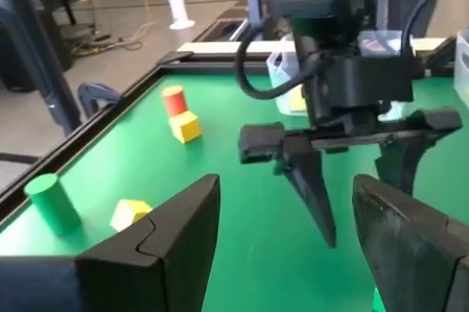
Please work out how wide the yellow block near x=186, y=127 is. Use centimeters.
3.9 cm.
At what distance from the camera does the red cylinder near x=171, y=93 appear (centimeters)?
47.1 cm.
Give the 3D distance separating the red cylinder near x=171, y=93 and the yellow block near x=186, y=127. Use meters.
0.053 m.
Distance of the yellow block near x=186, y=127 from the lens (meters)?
0.466 m.
